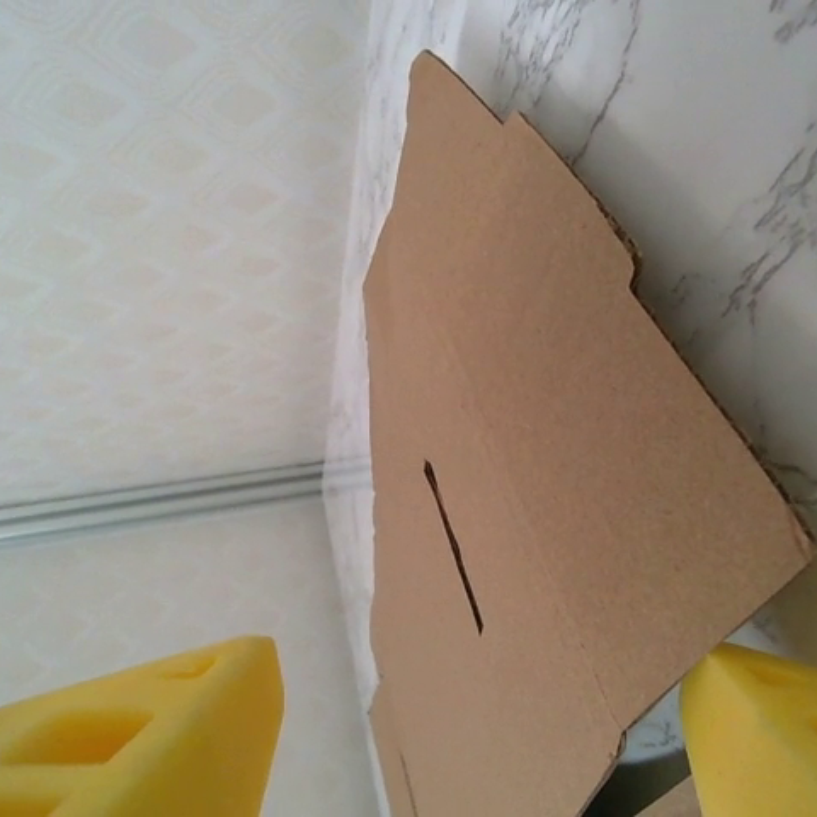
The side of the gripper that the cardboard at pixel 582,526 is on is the right.
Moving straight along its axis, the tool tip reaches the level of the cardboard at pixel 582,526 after 4 cm.
